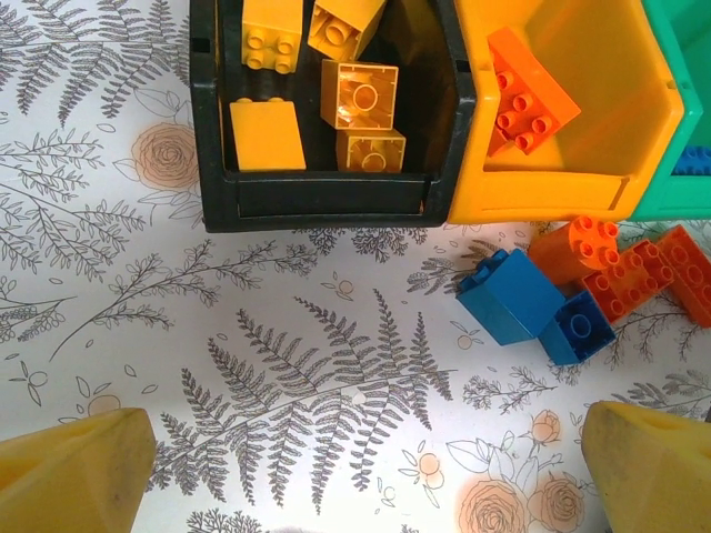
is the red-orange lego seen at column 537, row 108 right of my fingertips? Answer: Yes
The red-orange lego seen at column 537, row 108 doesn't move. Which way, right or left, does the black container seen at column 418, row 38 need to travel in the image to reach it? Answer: Right
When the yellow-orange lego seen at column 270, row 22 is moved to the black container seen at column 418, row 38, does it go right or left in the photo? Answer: Right
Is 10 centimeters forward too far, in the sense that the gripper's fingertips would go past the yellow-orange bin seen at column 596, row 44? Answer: No
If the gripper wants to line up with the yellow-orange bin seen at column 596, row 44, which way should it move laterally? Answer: Right
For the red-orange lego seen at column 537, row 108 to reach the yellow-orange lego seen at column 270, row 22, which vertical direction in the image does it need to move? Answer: Up
